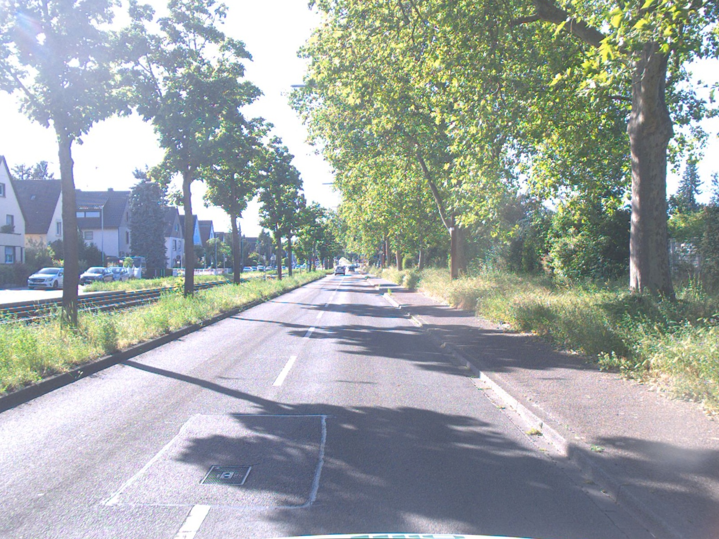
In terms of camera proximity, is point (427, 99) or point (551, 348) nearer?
point (551, 348)

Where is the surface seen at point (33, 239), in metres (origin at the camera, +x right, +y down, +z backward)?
(-27.25, -2.41, -60.99)

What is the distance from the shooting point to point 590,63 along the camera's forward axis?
594 cm

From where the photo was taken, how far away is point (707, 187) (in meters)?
21.1

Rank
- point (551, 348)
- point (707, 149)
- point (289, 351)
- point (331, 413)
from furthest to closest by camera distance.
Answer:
point (707, 149) > point (289, 351) > point (551, 348) > point (331, 413)

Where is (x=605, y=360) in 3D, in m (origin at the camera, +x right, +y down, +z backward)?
(3.17, 1.11, -9.30)

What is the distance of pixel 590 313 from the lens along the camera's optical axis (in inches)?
449

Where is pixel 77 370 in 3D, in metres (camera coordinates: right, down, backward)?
(-3.82, 1.31, -9.91)

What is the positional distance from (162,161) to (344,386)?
1465 cm

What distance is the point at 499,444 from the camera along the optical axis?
20.9 ft

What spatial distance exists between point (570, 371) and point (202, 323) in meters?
10.5

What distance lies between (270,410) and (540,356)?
16.8ft

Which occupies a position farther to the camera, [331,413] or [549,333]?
[549,333]

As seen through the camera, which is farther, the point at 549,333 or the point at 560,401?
the point at 549,333

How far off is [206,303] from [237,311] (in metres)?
2.02

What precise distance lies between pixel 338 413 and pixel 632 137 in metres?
7.21

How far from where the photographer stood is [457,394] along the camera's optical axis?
864 cm

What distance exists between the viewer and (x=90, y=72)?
12137 mm

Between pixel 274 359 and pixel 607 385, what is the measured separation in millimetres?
5332

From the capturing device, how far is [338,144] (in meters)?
33.6

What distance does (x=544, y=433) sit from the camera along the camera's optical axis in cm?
668

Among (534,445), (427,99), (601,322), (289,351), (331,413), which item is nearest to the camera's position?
(534,445)

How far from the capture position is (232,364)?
11.0m
